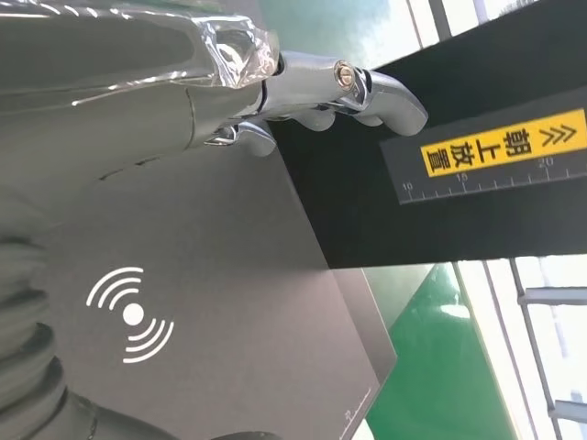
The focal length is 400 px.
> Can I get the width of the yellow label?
1.8 cm
